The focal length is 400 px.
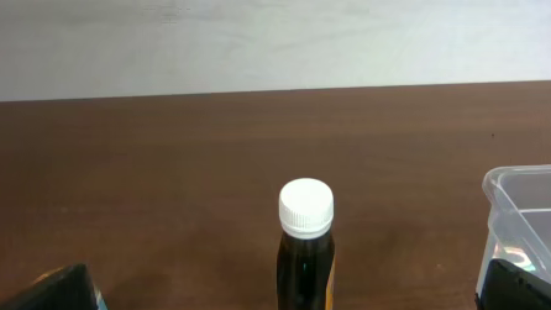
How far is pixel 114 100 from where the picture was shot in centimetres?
61.8

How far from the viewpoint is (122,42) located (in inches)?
23.04

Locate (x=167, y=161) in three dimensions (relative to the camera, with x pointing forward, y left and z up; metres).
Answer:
(0.466, 0.123, -0.007)

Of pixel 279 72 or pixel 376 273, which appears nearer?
pixel 376 273

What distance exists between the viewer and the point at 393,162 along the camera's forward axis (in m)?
0.44

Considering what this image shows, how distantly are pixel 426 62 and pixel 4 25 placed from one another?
617 mm

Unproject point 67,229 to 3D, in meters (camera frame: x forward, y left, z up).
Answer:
(0.375, 0.190, -0.068)

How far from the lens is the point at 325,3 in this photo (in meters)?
0.55

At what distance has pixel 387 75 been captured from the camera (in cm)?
60.8

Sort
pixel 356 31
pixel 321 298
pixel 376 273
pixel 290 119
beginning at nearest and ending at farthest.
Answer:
pixel 321 298 < pixel 376 273 < pixel 290 119 < pixel 356 31

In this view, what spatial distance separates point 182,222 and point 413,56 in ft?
1.39

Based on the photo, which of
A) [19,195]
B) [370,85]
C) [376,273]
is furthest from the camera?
[370,85]

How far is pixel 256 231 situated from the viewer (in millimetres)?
359

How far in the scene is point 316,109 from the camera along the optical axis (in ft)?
1.84

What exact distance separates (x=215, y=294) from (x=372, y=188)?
18.7cm

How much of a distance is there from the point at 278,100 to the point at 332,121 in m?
0.10

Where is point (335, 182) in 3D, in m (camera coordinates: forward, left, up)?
(0.414, -0.062, -0.028)

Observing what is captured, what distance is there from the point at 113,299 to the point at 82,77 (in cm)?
41.9

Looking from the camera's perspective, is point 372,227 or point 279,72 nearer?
point 372,227

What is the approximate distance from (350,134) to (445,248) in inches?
8.08

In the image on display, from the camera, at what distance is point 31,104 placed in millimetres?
624

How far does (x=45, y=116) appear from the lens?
583mm

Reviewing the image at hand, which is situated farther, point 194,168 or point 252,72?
point 252,72
